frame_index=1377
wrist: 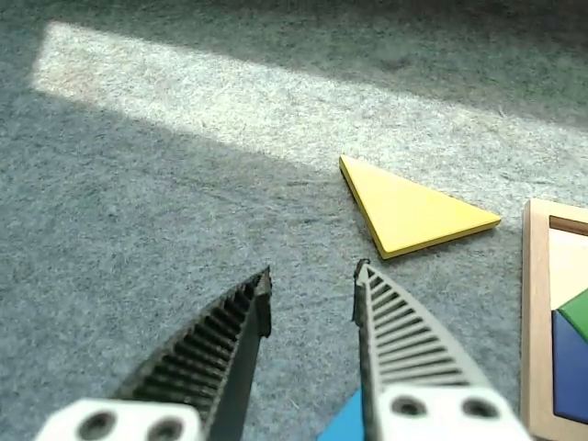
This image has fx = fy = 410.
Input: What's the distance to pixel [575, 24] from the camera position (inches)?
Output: approximately 13 in
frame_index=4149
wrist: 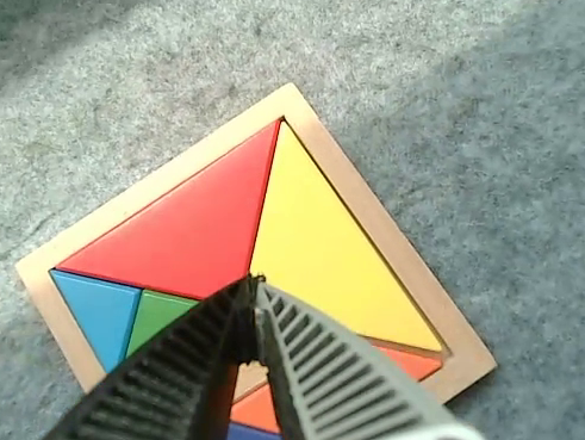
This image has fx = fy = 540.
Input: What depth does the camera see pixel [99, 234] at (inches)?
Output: approximately 8 in
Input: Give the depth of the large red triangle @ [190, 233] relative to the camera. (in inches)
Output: approximately 7 in
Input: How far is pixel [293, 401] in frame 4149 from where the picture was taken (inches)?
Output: approximately 4 in
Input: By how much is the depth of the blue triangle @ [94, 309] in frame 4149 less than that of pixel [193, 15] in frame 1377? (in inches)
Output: 6 in
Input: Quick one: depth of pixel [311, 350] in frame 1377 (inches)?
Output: approximately 8 in
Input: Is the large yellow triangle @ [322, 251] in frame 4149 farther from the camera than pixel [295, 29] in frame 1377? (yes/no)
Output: no
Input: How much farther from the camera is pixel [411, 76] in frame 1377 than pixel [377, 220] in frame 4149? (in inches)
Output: 4 in
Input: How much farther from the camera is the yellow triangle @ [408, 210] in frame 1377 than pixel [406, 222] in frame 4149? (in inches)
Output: 1 in
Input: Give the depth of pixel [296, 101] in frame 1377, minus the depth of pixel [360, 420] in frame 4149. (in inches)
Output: 8 in
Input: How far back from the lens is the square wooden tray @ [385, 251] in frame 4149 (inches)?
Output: approximately 7 in
